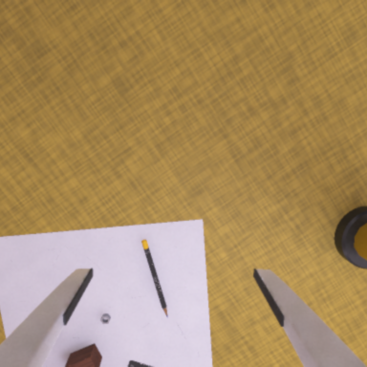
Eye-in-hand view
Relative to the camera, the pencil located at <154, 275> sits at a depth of 41.4 centimetres.
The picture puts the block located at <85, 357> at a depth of 40.8 centimetres.
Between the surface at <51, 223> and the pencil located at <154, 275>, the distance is 16.7 centimetres.
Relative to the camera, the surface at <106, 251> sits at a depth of 41.0 centimetres.
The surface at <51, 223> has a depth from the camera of 39.8 centimetres.
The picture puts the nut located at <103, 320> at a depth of 42.4 centimetres.
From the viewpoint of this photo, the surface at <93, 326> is 42.9 centimetres away.
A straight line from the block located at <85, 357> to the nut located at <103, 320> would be 5.5 centimetres long.
